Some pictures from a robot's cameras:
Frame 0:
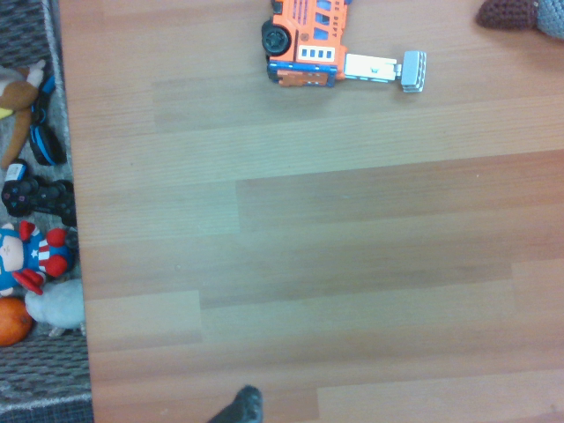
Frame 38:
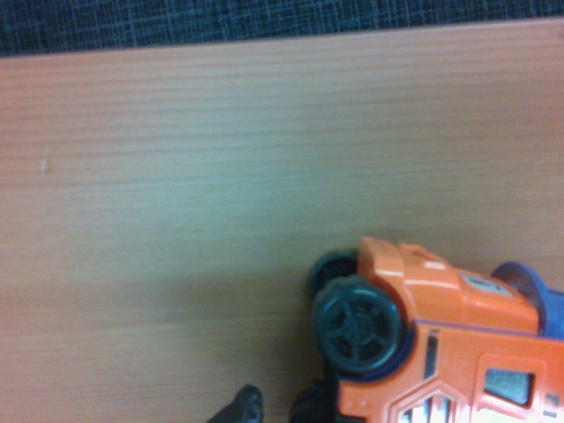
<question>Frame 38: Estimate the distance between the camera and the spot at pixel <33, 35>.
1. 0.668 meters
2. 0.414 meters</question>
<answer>1</answer>
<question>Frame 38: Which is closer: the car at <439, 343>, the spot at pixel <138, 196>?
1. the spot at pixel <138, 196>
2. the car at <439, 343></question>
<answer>2</answer>
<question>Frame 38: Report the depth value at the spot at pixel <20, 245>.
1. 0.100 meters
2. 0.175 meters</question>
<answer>2</answer>
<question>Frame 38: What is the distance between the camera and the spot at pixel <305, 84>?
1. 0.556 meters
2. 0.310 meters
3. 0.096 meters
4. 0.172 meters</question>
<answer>4</answer>
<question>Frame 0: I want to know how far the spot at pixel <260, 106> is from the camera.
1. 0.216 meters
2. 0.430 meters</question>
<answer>2</answer>
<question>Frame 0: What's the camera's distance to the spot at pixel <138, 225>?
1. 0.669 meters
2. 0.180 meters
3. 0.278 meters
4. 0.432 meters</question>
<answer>4</answer>
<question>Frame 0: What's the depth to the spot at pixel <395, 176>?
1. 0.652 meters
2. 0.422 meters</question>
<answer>2</answer>
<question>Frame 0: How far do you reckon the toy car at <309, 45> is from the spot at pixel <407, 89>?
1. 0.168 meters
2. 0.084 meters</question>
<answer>2</answer>
